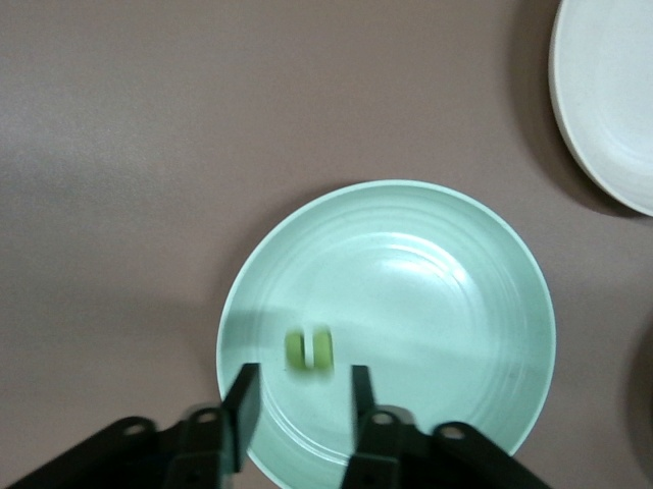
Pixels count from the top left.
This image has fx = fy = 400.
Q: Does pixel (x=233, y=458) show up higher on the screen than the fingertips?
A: no
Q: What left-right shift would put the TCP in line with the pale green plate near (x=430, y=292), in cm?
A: right: 7.3 cm
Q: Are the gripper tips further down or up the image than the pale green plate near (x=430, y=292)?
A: down
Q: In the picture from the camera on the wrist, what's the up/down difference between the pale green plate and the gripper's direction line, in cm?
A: up: 2.7 cm
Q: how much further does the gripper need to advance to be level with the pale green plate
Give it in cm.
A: about 8.5 cm
